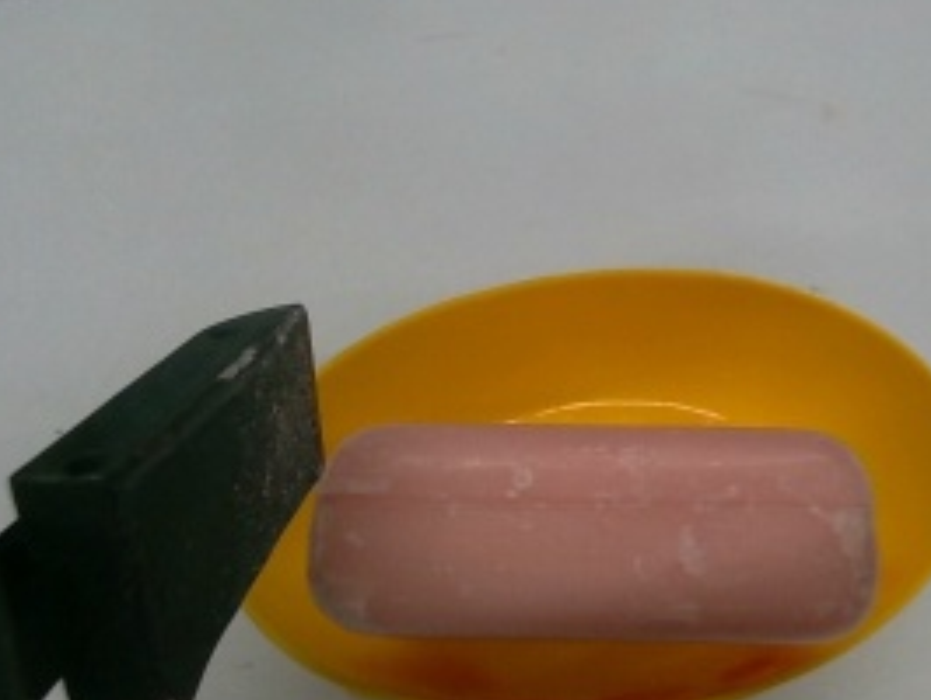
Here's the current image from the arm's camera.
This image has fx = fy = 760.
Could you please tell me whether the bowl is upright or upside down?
The bowl is upright, with its open side facing up.
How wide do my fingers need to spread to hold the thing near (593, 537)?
Roughly 28 mm.
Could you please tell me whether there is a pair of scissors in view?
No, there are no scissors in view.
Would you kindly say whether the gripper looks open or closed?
It looks open.
